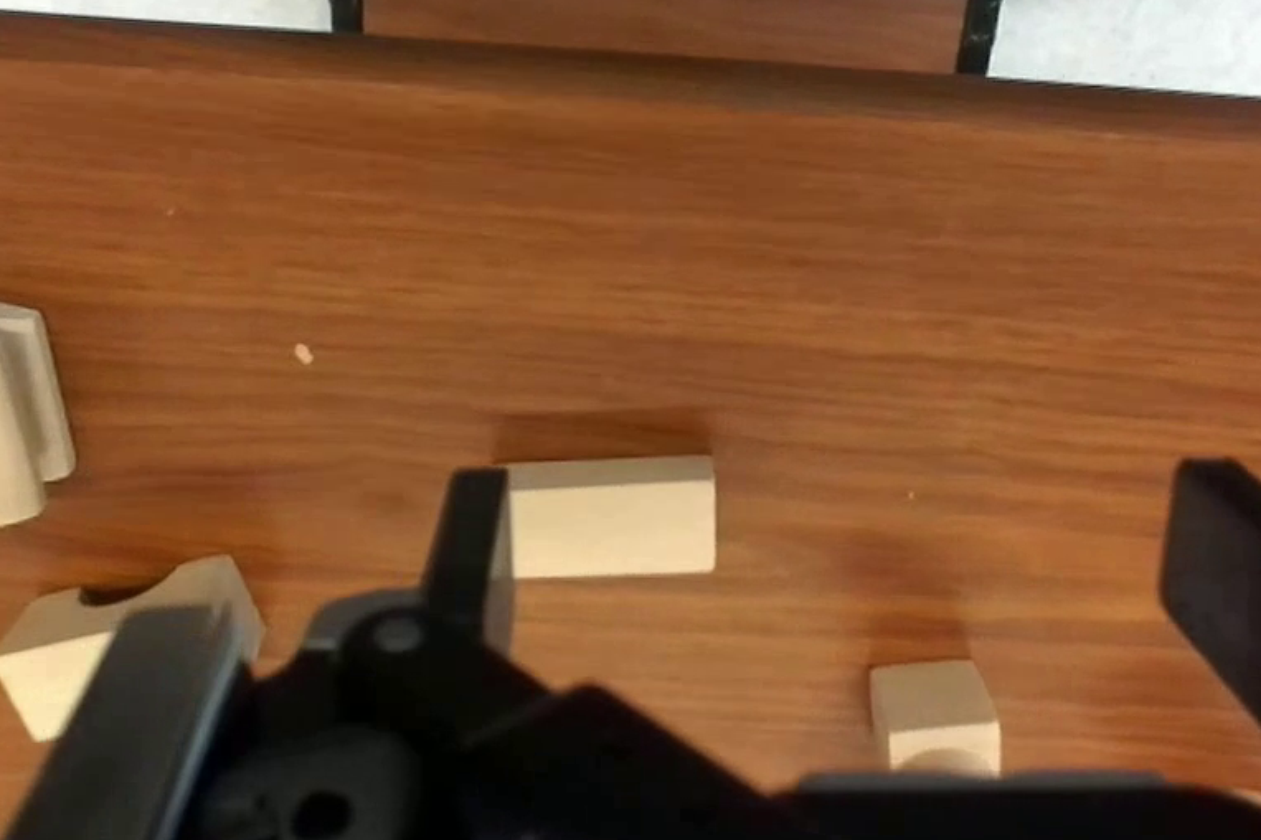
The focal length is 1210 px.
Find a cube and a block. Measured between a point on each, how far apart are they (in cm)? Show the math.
Cube: at (936, 710), depth ≈ 34.2 cm
Block: at (611, 519), depth ≈ 32.7 cm
Difference across the image ≈ 10.7 cm
Depth difference = 34.2 − 32.7 = 1.5 cm
Distance = √(difference across the image² + depth difference²) = √(10.7² + 1.5²) = 10.8 cm
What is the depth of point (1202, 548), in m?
0.152
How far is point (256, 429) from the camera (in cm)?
33.2
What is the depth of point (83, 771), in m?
0.094
